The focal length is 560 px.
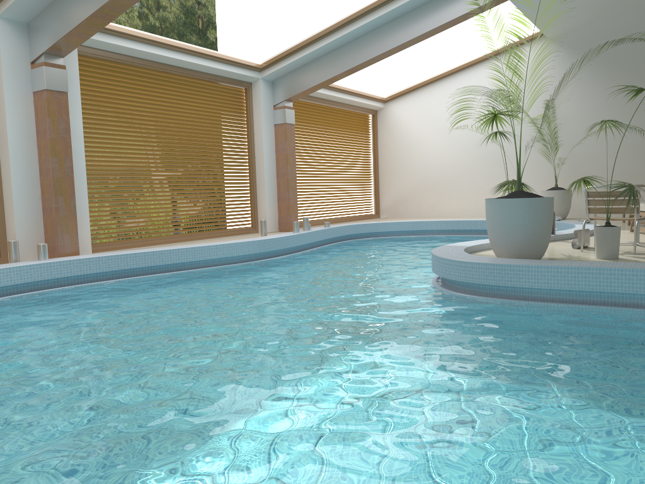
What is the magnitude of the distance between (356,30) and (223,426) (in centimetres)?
872

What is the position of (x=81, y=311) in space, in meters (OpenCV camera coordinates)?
(-2.26, 0.65, 5.25)

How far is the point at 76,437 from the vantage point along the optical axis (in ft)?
7.96

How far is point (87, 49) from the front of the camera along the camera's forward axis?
8098 millimetres

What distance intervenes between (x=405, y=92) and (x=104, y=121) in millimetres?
8666

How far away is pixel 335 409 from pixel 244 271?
512 centimetres

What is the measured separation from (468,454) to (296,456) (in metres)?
0.67

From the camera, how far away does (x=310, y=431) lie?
2.40m

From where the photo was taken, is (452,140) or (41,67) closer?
(41,67)

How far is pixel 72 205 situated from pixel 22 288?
141cm

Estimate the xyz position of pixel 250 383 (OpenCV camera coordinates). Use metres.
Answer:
(-0.39, 0.77, 3.05)

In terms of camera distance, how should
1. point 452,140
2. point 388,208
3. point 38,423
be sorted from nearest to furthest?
point 38,423, point 452,140, point 388,208

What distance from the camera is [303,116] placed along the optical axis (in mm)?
13091

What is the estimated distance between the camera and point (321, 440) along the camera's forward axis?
2.32m

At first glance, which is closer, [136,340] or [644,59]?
[136,340]

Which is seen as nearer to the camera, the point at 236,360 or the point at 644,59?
the point at 236,360

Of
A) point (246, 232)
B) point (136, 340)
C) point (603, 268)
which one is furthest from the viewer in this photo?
point (246, 232)

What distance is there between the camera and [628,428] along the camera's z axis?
2.32 meters

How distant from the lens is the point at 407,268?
7.28m

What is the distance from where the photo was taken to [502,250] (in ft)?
18.2

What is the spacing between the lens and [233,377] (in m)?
3.15

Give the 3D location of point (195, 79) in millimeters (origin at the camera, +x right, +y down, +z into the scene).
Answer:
(-2316, -2971, 10193)

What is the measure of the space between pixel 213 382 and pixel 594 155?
12076 mm
